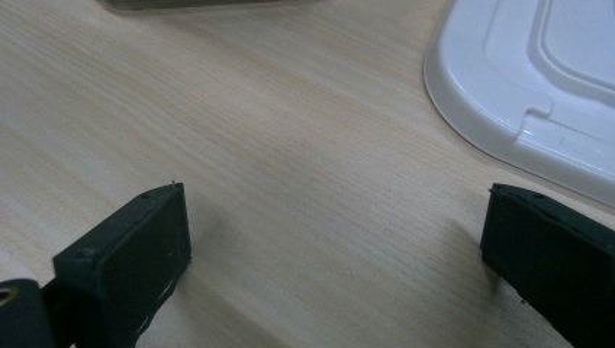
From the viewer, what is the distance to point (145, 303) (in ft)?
0.219

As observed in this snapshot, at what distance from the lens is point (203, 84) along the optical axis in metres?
0.129

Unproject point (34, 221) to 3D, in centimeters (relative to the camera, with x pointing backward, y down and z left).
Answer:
(-10.2, 1.5, 8.9)

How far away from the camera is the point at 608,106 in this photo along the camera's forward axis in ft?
0.376

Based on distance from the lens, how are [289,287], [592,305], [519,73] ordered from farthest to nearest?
[519,73] > [289,287] > [592,305]

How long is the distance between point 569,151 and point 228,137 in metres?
0.116

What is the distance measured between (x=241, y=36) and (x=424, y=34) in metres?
0.084

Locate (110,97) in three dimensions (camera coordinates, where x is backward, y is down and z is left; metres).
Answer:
(-0.126, -0.031, 0.079)

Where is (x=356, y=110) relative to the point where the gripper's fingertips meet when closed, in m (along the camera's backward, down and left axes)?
(-0.011, -0.033, -0.011)

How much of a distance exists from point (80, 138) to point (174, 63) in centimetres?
4.8

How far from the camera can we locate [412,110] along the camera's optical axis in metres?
0.124

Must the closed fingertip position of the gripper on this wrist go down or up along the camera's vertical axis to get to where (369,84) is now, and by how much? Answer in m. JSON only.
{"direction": "up", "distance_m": 0.045}

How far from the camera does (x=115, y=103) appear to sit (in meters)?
0.124

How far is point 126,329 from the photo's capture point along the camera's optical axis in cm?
6.1

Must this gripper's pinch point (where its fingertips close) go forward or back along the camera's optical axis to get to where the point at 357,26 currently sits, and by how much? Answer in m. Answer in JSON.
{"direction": "forward", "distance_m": 0.034}

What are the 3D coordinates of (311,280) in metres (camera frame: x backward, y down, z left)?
(-0.094, 0.032, -0.001)

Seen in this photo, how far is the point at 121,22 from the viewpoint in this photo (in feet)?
0.482

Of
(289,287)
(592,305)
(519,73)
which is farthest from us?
(519,73)

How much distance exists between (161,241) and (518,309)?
0.100 metres

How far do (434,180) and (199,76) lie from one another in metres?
0.102

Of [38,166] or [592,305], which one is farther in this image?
[38,166]

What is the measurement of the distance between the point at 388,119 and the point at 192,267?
0.087 meters

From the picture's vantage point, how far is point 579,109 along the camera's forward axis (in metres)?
0.112

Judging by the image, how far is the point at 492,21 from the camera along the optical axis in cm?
13.0

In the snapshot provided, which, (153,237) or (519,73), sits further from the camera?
(519,73)

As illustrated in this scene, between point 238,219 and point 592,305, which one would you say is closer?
point 592,305

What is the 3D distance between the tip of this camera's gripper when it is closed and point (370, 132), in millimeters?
29
